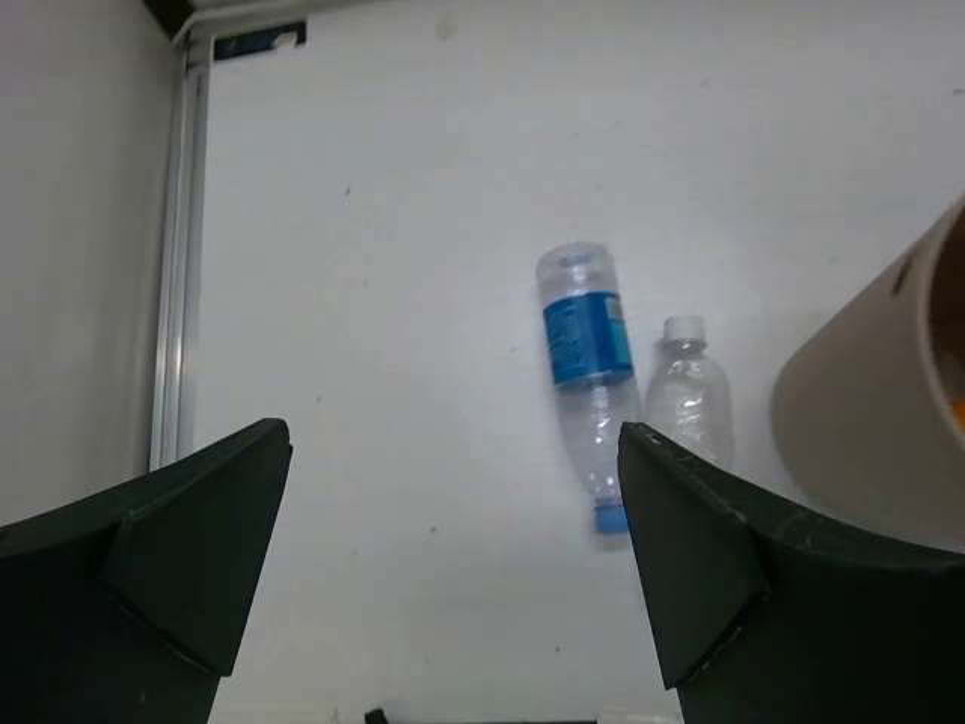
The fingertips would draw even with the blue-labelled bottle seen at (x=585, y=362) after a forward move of 20 cm.
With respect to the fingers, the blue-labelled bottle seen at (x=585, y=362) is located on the right.
